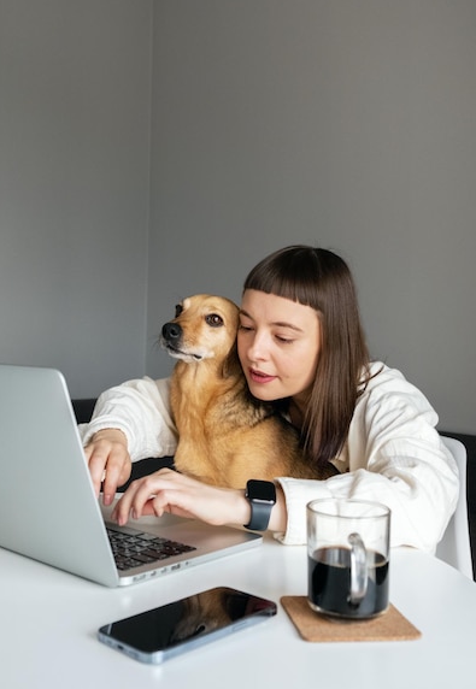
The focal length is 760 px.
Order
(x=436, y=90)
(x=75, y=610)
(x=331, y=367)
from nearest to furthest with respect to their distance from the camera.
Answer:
(x=75, y=610) < (x=331, y=367) < (x=436, y=90)

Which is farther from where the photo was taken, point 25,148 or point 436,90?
point 25,148

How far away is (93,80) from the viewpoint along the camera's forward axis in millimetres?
3616

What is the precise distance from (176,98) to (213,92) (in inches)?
10.7

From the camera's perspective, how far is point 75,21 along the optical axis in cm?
352

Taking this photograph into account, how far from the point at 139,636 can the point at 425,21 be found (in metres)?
2.66

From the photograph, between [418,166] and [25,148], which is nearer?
[418,166]

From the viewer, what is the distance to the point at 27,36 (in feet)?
10.8

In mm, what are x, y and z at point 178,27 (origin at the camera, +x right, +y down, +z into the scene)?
(-290, -1558, 3720)

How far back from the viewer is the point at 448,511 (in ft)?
3.43

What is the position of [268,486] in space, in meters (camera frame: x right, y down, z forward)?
(0.04, 0.18, 0.98)

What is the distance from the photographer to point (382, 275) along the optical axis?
289cm

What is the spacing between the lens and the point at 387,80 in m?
2.87

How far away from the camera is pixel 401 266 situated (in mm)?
2835

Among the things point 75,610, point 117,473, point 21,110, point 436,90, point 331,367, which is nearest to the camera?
point 75,610

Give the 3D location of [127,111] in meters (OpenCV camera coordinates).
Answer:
(-0.55, -1.16, 3.77)

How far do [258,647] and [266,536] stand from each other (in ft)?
1.22

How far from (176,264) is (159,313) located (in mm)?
285

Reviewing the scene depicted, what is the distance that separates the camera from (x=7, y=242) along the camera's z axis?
329 cm

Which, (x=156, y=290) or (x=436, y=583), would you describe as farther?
(x=156, y=290)

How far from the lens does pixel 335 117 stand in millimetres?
3042

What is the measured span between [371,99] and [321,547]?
98.8 inches

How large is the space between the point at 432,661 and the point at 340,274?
81 centimetres
